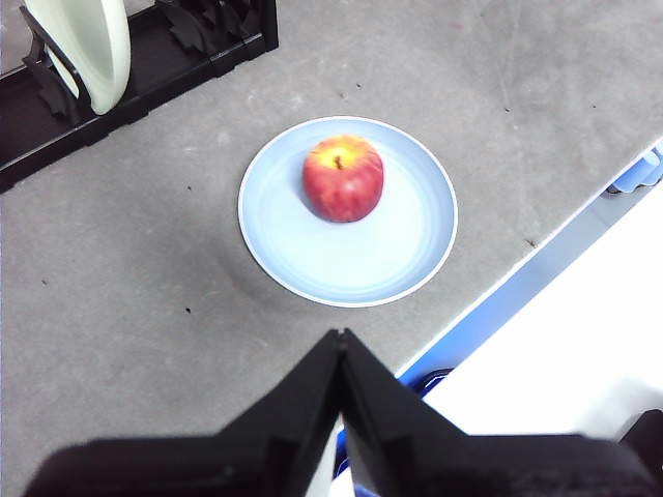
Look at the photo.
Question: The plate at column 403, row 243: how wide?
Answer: 19.8cm, roughly.

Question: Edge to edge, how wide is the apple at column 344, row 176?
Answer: 7.3cm wide.

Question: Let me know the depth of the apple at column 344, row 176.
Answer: Estimated at 41.1cm.

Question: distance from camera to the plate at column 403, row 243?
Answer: Roughly 43.4cm from the viewpoint.

